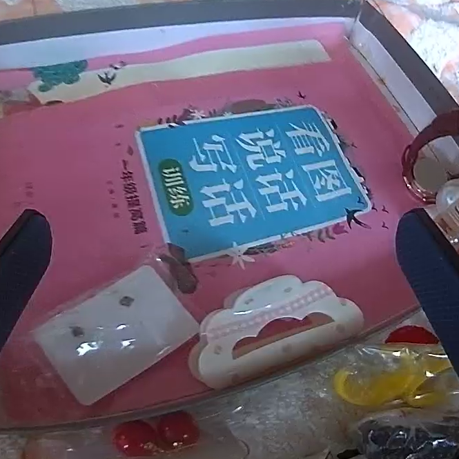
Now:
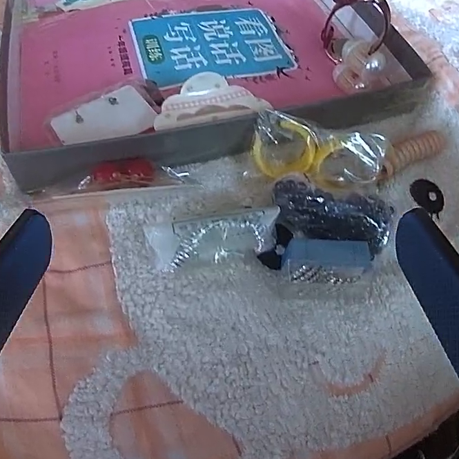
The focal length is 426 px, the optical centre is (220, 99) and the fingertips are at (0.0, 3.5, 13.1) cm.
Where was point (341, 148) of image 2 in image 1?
[444, 369]
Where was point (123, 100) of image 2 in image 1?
[140, 296]
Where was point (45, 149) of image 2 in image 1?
[46, 417]
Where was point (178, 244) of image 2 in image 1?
out of view
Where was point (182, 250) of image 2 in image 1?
out of view
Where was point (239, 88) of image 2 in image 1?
[315, 285]
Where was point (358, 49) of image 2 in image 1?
out of view
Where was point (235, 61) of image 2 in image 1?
[293, 204]
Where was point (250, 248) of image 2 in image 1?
out of view
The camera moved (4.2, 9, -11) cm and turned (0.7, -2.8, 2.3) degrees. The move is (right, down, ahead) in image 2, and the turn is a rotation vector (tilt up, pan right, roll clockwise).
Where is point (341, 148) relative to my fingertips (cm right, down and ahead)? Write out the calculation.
In image 1: (444, 369)
Lens distortion: too large to triangulate
Depth by eye ≈ 24.9 cm
Right of the camera ≈ 7.3 cm
Down from the camera ≈ 3.0 cm
From the fingertips = (right, down, depth) - fingertips = (7.3, 3.0, 24.9) - (0.0, 3.5, 13.1) = (7.3, -0.5, 11.8) cm
If I closed now, would that point be between the fingertips? no
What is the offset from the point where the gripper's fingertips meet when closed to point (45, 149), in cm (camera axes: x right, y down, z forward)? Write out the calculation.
In image 1: (46, 417)
Lens distortion: too large to triangulate
Depth by eye ≈ 21.6 cm
Right of the camera ≈ -9.5 cm
Down from the camera ≈ 2.7 cm
From the fingertips = (right, down, depth) - fingertips = (-9.5, 2.7, 21.6) - (0.0, 3.5, 13.1) = (-9.5, -0.8, 8.5) cm
If I closed now, would that point be between the fingertips? no
